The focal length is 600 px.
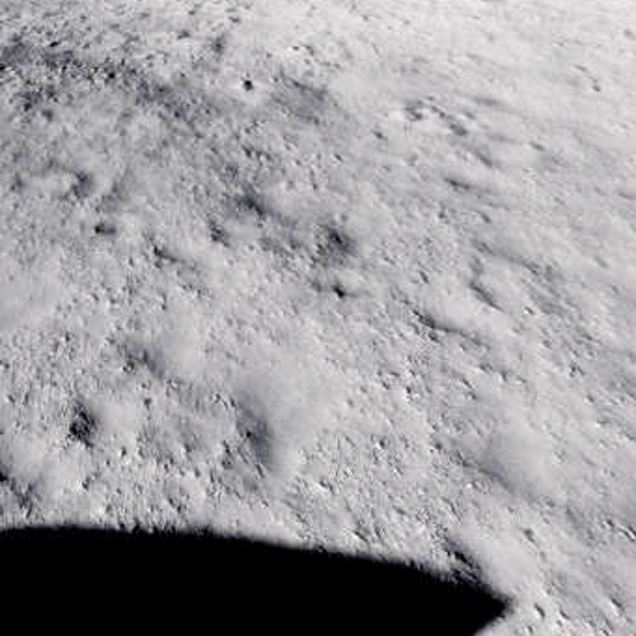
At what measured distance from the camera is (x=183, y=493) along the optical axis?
6316mm

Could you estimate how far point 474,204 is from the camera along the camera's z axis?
11243 mm

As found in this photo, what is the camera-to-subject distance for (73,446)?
6.46 metres

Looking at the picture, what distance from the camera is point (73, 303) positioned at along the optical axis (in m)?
8.08

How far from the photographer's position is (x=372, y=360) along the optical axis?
26.5ft

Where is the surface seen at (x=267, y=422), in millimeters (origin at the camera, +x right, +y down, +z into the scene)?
(-613, 1171, 7128)

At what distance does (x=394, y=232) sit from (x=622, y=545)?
535cm

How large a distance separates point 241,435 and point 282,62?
13.5 m

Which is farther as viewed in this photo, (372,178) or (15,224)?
(372,178)

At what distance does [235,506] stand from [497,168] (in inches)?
344

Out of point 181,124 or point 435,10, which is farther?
point 435,10

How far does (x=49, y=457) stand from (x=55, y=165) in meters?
7.06

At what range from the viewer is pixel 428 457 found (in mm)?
7079

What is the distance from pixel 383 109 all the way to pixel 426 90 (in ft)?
5.34

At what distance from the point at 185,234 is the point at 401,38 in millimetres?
12652

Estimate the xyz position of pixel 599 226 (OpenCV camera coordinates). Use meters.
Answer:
(4.59, -1.60, 10.82)

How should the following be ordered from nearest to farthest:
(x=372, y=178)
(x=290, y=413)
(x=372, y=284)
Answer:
1. (x=290, y=413)
2. (x=372, y=284)
3. (x=372, y=178)

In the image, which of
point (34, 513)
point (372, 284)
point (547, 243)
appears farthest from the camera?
point (547, 243)

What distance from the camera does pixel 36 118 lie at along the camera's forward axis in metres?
12.8

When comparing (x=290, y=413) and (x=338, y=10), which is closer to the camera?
(x=290, y=413)

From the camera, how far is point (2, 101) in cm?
1338

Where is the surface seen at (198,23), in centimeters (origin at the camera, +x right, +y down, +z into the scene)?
(-453, -1142, 2143)

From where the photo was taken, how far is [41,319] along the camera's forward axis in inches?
305
